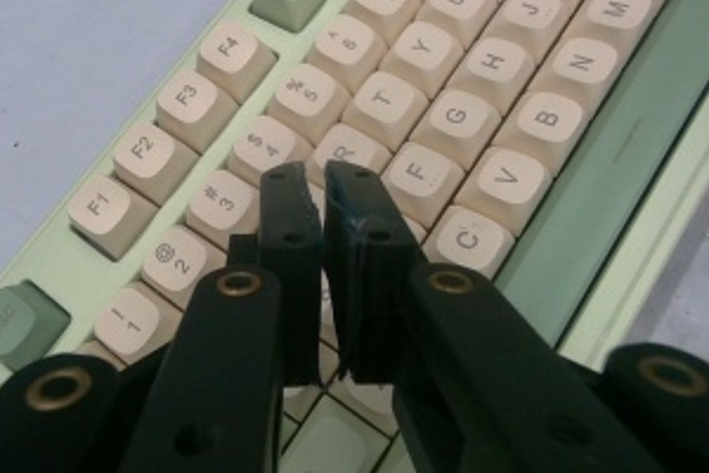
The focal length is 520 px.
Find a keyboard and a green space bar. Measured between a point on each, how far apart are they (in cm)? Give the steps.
Keyboard: pixel (537, 83), depth ≈ 13.3 cm
Green space bar: pixel (547, 275), depth ≈ 11.4 cm
Gap in the image plane ≈ 4.9 cm
Depth gap = 13.3 - 11.4 = 1.9 cm
Total distance = sqrt(gap in the image plane^2 + depth gap^2) = sqrt(4.9^2 + 1.9^2) = 5.3 cm
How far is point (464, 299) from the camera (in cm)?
7.4
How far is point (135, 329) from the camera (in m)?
0.124
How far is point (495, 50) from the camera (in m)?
0.135
